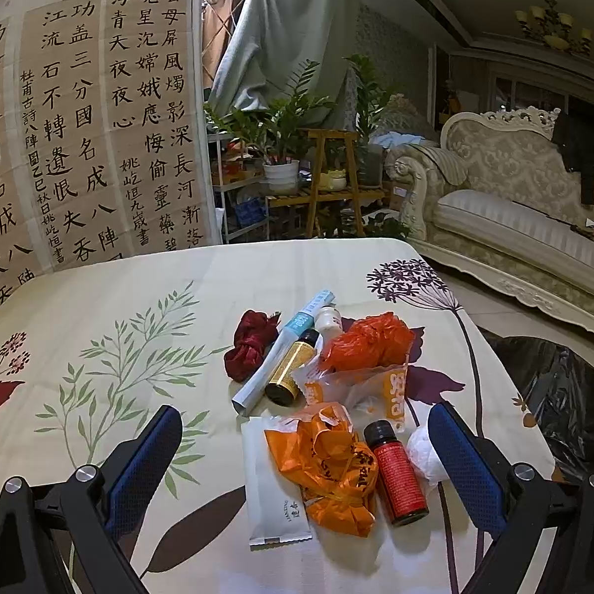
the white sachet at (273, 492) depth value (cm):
16.9
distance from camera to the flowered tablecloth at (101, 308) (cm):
34.2
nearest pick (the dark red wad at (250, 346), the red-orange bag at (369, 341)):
red-orange bag
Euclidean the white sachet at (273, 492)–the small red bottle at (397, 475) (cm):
7.7
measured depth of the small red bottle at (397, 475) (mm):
157
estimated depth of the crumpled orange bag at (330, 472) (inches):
6.2
